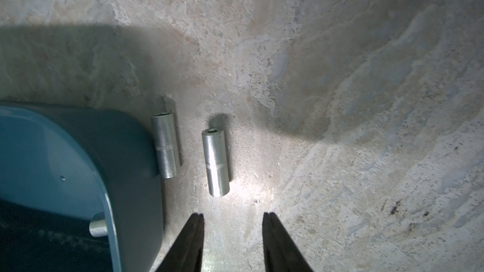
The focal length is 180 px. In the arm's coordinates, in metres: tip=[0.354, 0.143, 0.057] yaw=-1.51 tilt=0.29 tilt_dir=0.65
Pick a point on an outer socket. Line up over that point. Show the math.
Outer socket: at (214, 139)
Where the gripper would land: (240, 172)
Gap right in the picture ≈ -0.017 m
Gap up in the picture ≈ 0.030 m
Picture right, in the arm's axes = (cos(yaw), sin(yaw)) = (cos(-1.51), sin(-1.51)) = (0.061, -0.998)
Picture up, in the arm's axes = (-sin(yaw), cos(yaw)) = (0.998, 0.061)
Move = gap right × picture right + gap up × picture up = -0.017 × (0.061, -0.998) + 0.030 × (0.998, 0.061) = (0.029, 0.019) m
New position = tip + move = (0.354, 0.143) + (0.029, 0.019) = (0.383, 0.162) m
Distance to move = √(0.029² + 0.019²) = 0.035 m
Lined up already (within 0.02 m)? 0.035 ≥ 0.02, so no
